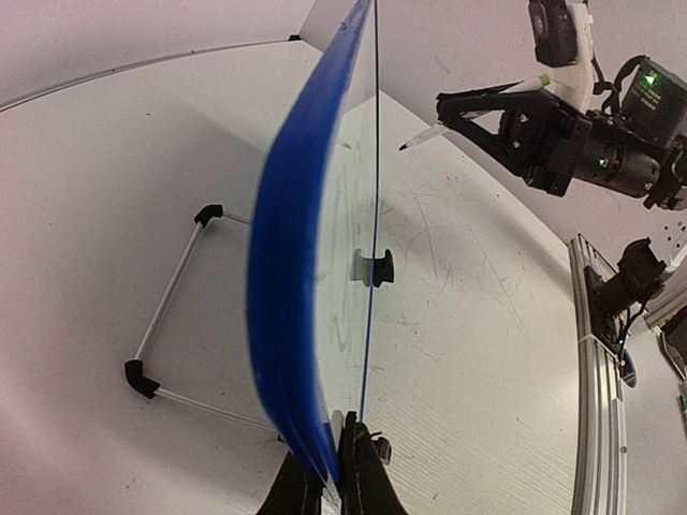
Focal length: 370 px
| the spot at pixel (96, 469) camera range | 5.6 in |
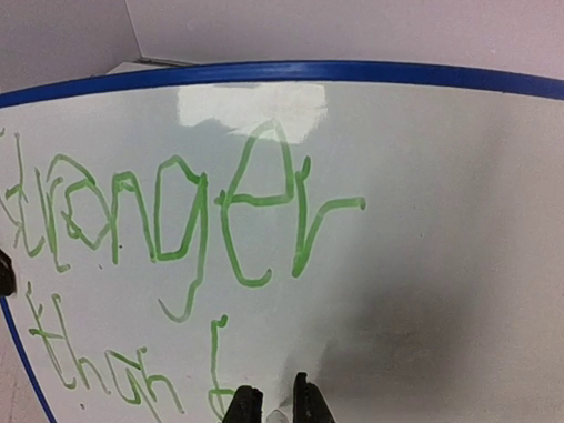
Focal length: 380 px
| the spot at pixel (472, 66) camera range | 15.1 in |
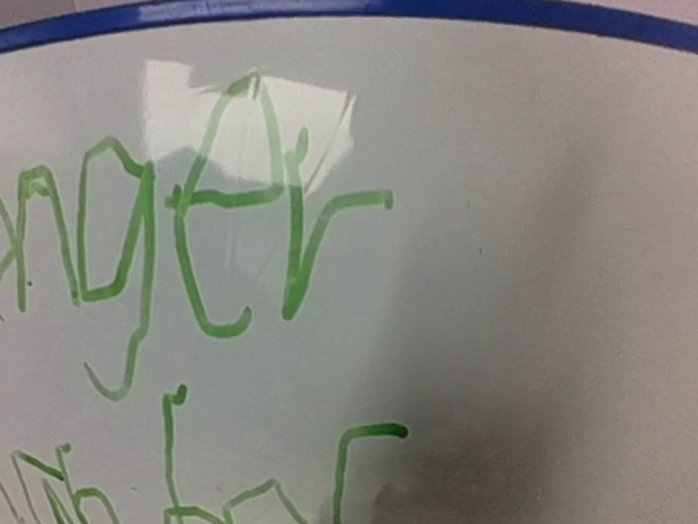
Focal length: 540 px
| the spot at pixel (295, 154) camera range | 4.0 in |
